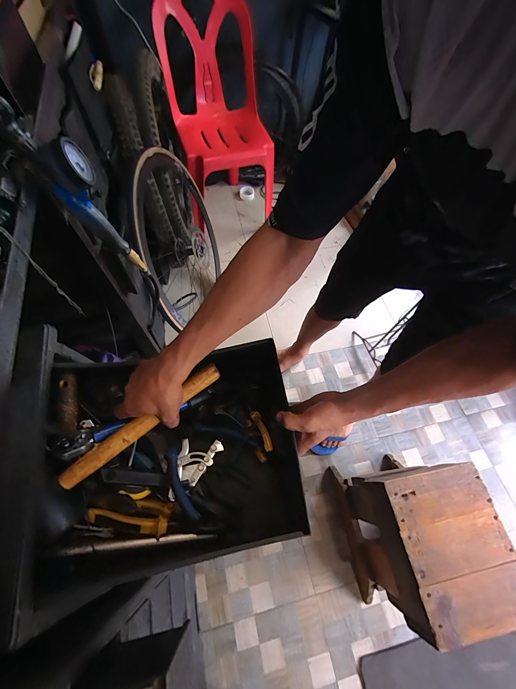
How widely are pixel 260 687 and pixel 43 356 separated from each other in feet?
3.556

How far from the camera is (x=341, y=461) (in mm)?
1069

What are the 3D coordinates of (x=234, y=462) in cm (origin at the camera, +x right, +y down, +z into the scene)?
(-4.2, 21.4, 50.4)

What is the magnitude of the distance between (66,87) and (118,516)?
2.796 feet

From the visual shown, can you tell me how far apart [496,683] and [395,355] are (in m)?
1.030

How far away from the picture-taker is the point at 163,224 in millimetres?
984

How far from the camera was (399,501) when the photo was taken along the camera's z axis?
2.139 ft

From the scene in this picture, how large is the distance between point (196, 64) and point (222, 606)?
80.18 inches

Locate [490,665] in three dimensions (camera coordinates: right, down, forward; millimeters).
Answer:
(691, 953, 828)

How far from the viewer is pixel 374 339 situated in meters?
1.262

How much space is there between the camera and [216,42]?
1.168m

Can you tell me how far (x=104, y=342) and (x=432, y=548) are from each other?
1.087 meters

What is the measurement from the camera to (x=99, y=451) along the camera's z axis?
0.409 metres

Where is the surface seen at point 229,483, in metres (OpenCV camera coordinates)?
(-0.050, 0.244, 0.490)

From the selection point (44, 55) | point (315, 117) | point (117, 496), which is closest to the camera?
point (315, 117)

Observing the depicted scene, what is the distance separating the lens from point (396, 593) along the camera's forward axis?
70.6 cm

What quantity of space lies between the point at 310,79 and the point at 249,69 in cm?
43.3

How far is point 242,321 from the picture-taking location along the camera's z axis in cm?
38.4

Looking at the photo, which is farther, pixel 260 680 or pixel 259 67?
pixel 259 67

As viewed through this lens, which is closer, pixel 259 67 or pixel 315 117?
pixel 315 117

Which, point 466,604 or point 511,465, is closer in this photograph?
point 466,604

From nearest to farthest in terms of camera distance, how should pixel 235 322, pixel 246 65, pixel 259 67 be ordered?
pixel 235 322 < pixel 246 65 < pixel 259 67

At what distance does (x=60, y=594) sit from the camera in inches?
12.56
